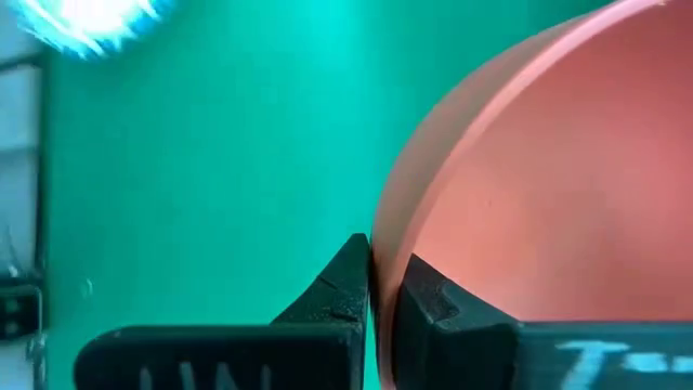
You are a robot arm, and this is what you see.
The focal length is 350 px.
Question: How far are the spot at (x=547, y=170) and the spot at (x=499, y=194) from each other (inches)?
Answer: 0.7 inches

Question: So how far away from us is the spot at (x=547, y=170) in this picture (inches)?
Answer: 4.7 inches

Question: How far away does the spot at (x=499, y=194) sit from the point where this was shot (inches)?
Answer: 4.7 inches

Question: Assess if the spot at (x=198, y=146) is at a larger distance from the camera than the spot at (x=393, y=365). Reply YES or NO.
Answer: YES

